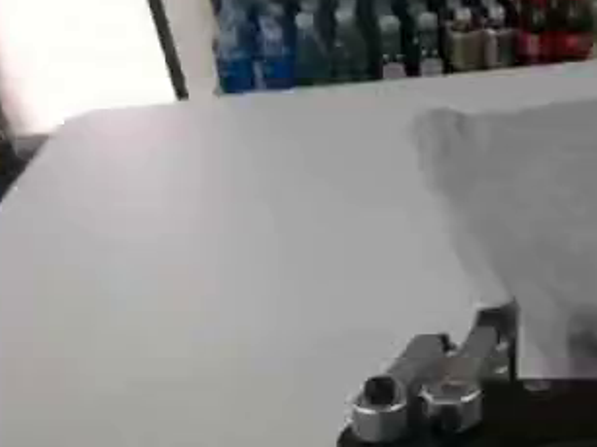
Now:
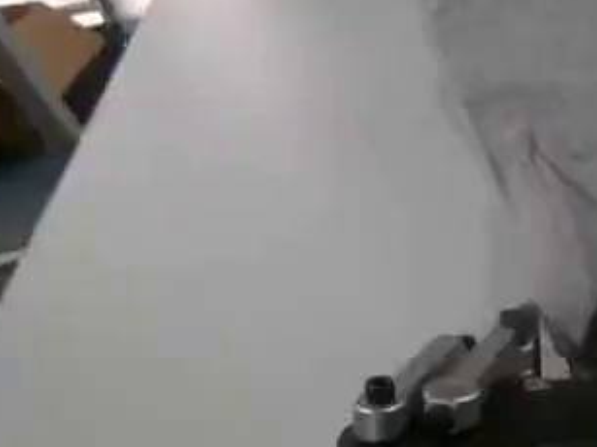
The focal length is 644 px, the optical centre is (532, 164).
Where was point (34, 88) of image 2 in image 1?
out of view
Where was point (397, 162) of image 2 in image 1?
out of view
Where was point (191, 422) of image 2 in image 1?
out of view
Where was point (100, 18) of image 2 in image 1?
out of view
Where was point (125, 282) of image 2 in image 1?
out of view
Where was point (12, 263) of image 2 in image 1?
out of view
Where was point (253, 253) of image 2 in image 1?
out of view
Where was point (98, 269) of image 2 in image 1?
out of view
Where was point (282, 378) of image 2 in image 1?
out of view
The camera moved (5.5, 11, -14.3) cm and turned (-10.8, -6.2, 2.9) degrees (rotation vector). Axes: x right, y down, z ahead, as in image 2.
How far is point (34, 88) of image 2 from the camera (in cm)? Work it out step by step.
In image 1: out of view, so can't triangulate
Estimated depth ≈ 102.4 cm
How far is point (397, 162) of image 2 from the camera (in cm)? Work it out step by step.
In image 1: out of view, so can't triangulate
Estimated depth ≈ 34.3 cm
